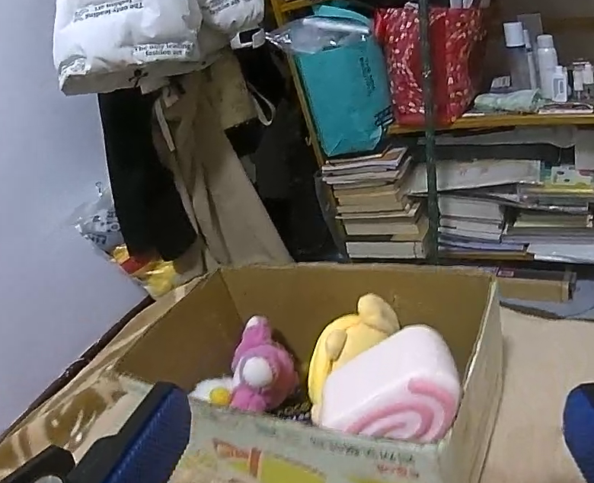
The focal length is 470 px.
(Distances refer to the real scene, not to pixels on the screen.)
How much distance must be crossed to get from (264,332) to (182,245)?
2.828 ft

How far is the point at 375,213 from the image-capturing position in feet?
3.629

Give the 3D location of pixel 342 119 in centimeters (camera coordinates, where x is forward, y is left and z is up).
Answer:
(98.5, -9.3, 26.3)

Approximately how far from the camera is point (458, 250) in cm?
105.0

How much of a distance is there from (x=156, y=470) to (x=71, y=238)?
1.290m

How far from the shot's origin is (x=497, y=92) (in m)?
0.915

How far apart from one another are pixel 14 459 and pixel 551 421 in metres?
0.557

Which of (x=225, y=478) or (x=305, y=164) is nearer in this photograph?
(x=225, y=478)

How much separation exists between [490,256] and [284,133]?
60.8 cm

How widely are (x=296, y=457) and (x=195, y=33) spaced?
0.804 metres

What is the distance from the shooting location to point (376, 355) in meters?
0.252

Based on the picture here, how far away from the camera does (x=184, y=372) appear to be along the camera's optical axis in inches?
14.84

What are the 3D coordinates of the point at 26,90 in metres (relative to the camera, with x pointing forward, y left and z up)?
(1.080, 0.751, 0.404)

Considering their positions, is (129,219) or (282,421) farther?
(129,219)

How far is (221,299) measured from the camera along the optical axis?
418mm

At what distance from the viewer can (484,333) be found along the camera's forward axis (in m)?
0.246

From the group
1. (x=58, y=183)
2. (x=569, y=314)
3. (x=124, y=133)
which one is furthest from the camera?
(x=58, y=183)

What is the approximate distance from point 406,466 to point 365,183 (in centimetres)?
90.0

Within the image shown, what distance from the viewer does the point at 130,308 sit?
1403 millimetres

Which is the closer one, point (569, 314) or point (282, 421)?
point (282, 421)

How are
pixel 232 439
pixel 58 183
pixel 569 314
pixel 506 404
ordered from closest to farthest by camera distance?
pixel 232 439 → pixel 506 404 → pixel 569 314 → pixel 58 183

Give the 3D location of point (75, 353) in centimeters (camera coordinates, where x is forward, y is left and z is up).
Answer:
(126.2, 67.0, -31.8)

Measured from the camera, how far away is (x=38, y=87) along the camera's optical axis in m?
1.104
